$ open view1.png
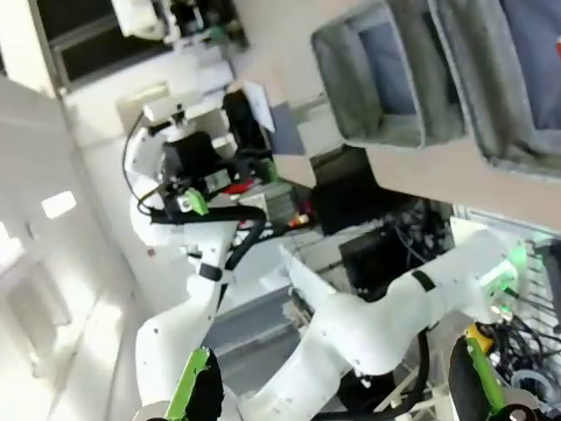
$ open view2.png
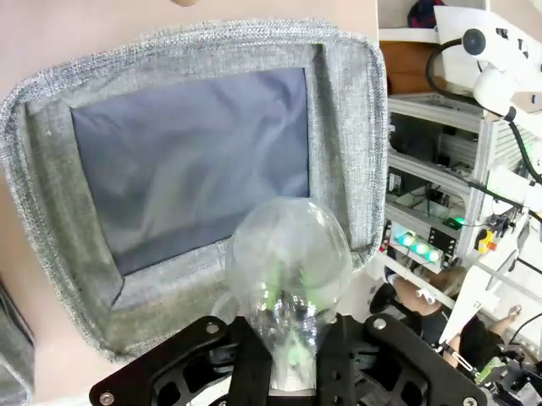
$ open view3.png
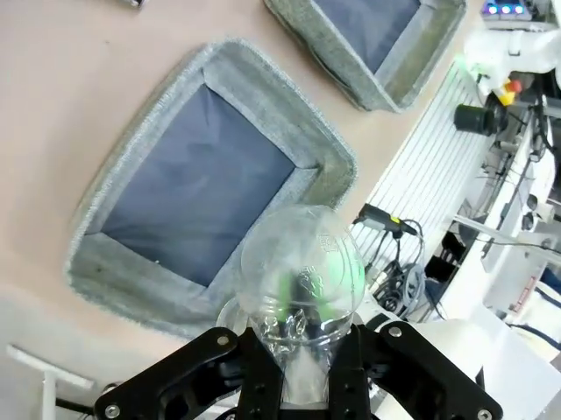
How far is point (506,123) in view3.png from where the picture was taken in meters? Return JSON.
{"estimate_m": 0.89}
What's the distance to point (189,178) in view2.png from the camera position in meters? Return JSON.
{"estimate_m": 0.26}
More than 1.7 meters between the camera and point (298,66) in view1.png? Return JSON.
{"estimate": true}
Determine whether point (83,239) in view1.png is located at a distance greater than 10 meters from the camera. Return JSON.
{"estimate": false}
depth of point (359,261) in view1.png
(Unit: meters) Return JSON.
{"estimate_m": 2.93}
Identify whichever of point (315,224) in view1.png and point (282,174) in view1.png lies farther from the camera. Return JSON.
{"estimate": "point (282,174) in view1.png"}
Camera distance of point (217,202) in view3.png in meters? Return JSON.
{"estimate_m": 0.38}
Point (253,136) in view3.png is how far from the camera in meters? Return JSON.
{"estimate_m": 0.37}
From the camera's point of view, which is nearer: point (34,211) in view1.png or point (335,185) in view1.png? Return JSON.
{"estimate": "point (335,185) in view1.png"}
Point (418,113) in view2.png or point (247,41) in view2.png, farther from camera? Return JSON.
{"estimate": "point (418,113) in view2.png"}
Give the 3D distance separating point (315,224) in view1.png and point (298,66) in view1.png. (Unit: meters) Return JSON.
{"estimate_m": 2.11}
